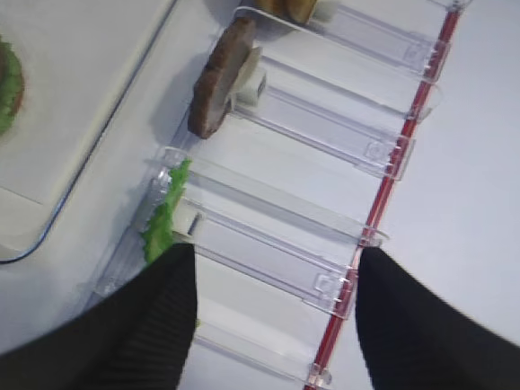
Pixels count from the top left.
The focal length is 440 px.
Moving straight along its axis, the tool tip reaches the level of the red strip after 11.1 inches.
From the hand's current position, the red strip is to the right.
